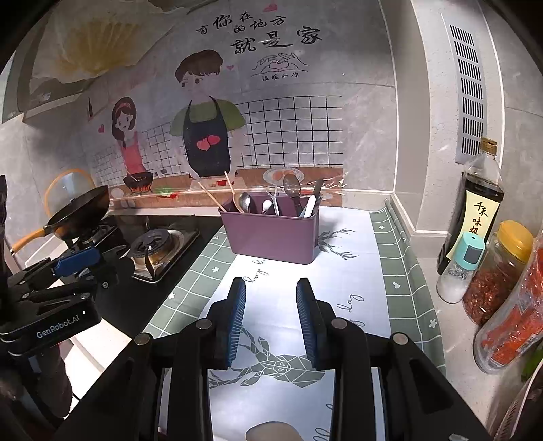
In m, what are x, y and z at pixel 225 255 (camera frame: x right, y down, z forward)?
(-0.100, 0.054, 0.450)

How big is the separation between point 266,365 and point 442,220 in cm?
40.9

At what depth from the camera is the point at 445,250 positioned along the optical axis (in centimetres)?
29.4

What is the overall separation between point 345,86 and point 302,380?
58.7cm

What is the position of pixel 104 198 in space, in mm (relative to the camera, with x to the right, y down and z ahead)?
(-610, -119, 582)

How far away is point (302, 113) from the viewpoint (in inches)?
18.36

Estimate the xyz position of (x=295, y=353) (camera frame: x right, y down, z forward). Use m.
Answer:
(0.034, 0.166, 0.246)

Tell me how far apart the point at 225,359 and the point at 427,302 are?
325mm

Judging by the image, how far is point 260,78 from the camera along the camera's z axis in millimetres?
438

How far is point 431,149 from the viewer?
259 mm

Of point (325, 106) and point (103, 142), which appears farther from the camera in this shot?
point (103, 142)

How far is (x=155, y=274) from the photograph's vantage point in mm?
395

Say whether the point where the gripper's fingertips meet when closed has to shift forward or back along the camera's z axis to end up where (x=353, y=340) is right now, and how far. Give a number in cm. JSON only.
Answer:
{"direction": "back", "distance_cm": 6.5}

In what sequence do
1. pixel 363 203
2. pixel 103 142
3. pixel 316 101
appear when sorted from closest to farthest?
1. pixel 316 101
2. pixel 363 203
3. pixel 103 142

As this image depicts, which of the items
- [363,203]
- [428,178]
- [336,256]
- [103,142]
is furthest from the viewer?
[103,142]

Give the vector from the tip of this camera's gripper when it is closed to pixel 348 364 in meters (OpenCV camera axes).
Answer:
(0.024, 0.007, -0.075)

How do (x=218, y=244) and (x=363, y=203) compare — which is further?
(x=363, y=203)

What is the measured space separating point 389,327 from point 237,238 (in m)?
0.325

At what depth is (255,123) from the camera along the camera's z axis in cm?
51.3

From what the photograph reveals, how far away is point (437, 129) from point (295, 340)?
40.8 centimetres

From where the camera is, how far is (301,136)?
1.644 ft

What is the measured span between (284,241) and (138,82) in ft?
2.484

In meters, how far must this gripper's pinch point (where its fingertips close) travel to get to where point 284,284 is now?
0.241

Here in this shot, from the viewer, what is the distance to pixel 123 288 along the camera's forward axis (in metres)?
0.376

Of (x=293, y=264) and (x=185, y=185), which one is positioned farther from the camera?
(x=185, y=185)

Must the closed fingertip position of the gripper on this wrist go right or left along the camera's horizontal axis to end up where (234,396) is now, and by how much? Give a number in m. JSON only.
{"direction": "left", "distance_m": 0.046}

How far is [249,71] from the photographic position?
1.414 feet
